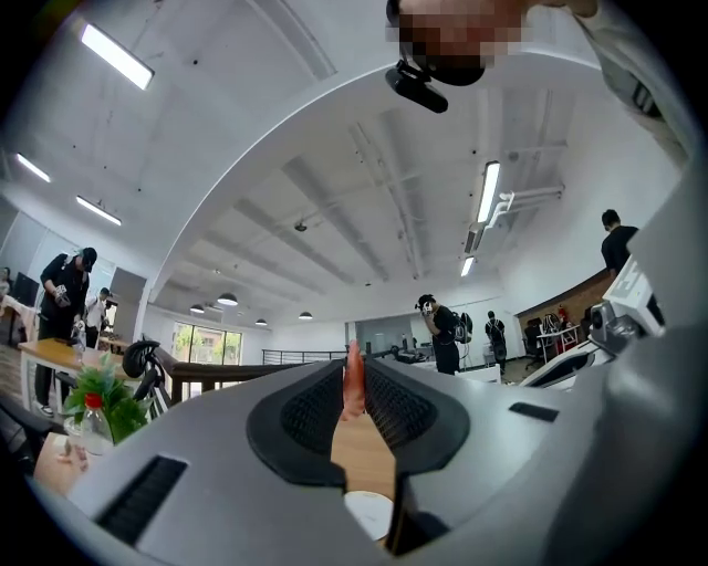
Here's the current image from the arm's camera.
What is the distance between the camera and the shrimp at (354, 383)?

10.3 centimetres.

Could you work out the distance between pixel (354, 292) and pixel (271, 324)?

My estimate is 416.5 centimetres.

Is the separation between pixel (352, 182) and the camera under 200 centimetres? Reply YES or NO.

NO

